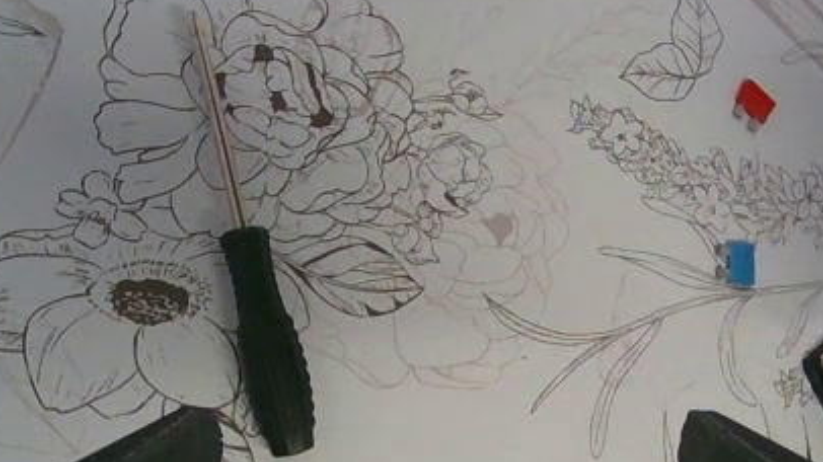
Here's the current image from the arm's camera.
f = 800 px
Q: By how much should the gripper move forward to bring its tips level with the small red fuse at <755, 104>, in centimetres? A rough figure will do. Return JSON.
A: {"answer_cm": 23}
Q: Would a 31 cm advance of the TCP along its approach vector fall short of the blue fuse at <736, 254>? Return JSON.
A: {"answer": false}
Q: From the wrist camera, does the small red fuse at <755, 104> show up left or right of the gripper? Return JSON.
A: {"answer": "right"}
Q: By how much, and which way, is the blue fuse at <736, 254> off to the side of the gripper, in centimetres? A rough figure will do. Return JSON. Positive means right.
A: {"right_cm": 13}
